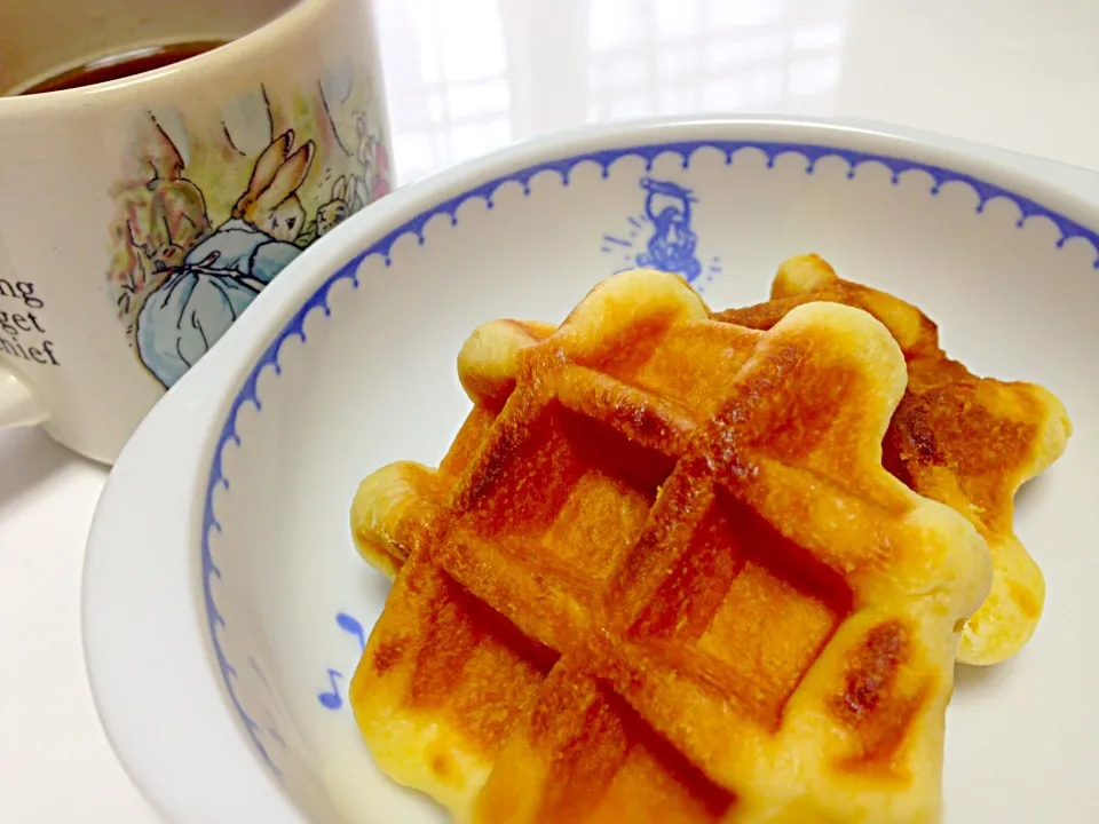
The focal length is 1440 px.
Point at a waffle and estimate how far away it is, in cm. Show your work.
Pixel: (950, 444)
Endpoints: (813, 255), (1043, 602)
Apparent size = sqrt((1043 - 813)**2 + (602 - 255)**2) = 416 px
True size ~ 6.8 cm
Distance = focal length * true size / apparent size = 1440 * 6.8 / 416 = 23.5 cm
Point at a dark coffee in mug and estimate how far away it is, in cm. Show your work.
Pixel: (123, 65)
Endpoints: (20, 93), (226, 40)
Apparent size = sqrt((226 - 20)**2 + (93 - 40)**2) = 213 px
True size ~ 4.2 cm
Distance = focal length * true size / apparent size = 1440 * 4.2 / 213 = 28.4 cm
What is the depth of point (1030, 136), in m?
0.325
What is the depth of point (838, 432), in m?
0.214
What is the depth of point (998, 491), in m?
0.231
